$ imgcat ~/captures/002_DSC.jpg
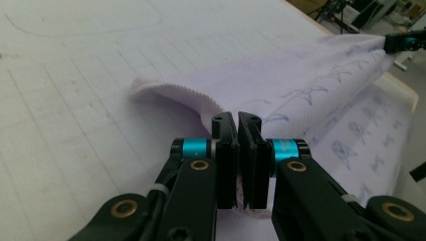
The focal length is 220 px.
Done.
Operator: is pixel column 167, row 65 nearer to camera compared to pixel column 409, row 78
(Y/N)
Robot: Y
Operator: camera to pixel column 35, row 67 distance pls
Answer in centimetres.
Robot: 15.9 cm
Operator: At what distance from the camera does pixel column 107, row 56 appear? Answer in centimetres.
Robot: 19.1 cm
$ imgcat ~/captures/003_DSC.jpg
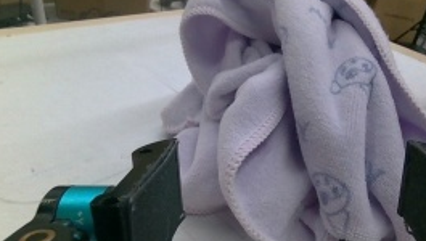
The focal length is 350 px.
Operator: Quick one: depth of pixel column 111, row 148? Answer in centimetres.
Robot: 22.9 cm
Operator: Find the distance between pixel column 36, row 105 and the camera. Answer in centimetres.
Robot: 26.3 cm
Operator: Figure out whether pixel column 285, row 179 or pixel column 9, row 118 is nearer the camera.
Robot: Pixel column 285, row 179
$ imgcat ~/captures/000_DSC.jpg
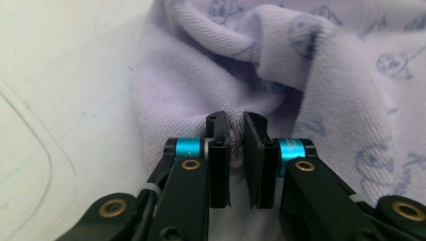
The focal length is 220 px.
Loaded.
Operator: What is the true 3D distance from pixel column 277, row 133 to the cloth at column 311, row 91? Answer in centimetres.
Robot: 2.4 cm
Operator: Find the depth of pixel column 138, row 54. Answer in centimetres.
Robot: 12.9 cm
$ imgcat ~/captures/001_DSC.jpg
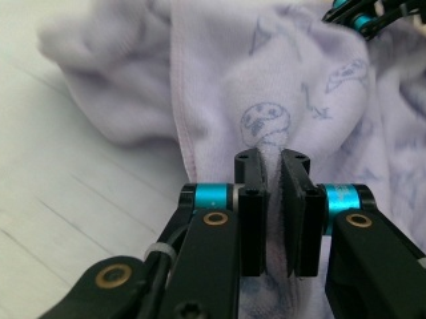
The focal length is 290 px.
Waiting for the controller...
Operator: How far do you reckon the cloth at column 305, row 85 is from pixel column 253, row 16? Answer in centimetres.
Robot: 4.7 cm
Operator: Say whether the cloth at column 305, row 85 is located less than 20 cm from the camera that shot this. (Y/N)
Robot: Y
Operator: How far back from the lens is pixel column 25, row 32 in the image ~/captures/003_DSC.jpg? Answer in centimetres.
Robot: 37.7 cm
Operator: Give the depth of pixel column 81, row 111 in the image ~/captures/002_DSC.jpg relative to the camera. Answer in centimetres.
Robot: 14.8 cm
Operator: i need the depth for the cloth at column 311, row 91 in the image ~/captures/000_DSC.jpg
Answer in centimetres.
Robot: 9.0 cm
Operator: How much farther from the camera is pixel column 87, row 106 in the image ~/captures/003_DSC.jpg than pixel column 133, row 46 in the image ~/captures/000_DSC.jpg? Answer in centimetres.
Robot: 12.5 cm
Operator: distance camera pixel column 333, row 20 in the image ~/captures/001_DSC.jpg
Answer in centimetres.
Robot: 21.7 cm
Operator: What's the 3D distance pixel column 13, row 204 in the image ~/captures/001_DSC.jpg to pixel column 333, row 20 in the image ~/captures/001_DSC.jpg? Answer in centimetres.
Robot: 24.1 cm
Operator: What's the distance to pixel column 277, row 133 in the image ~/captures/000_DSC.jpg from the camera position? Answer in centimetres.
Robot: 10.0 cm
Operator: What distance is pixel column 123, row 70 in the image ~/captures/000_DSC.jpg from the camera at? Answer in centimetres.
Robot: 13.3 cm
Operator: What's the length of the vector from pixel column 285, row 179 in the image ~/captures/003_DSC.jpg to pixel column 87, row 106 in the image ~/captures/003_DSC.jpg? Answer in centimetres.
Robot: 17.3 cm
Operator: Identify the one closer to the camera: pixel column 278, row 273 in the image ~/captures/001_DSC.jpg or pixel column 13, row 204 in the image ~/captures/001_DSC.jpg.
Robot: Pixel column 278, row 273 in the image ~/captures/001_DSC.jpg
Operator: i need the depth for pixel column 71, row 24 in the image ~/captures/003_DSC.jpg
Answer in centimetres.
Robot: 43.7 cm
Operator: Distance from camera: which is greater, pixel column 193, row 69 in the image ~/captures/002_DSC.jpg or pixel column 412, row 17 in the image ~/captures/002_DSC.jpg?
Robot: Pixel column 412, row 17 in the image ~/captures/002_DSC.jpg
